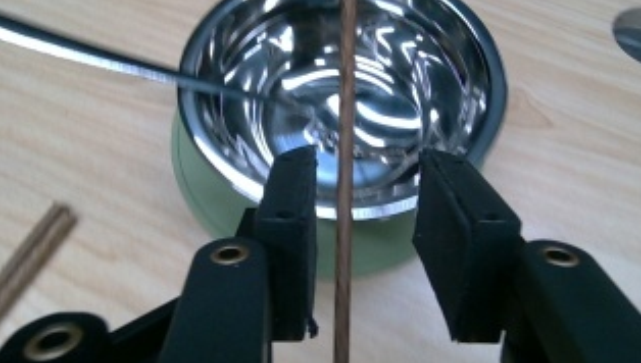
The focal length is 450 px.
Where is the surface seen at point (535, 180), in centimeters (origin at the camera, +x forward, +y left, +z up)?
(21.8, -10.8, 0.1)

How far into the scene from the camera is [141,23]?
0.887 ft

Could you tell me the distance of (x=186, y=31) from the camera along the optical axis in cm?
26.7

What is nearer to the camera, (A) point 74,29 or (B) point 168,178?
(B) point 168,178

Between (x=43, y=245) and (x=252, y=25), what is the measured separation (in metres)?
0.14

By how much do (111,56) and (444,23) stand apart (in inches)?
5.71

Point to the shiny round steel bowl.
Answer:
[339,80]

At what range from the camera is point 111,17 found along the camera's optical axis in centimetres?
27.3

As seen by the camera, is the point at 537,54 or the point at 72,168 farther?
the point at 537,54

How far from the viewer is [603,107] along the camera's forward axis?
0.24 meters

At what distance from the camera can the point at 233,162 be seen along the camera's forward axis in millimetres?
169

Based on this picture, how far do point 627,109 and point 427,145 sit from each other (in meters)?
0.12

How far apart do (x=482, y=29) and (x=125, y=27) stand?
20.6 centimetres

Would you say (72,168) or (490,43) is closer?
(490,43)

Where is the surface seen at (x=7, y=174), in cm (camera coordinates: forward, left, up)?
(22.7, 15.8, 0.4)

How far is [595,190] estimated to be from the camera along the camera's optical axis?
0.707ft

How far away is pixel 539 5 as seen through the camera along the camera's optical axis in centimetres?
27.1

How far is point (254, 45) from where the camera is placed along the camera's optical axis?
216 mm

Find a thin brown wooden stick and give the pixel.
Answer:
(346, 131)
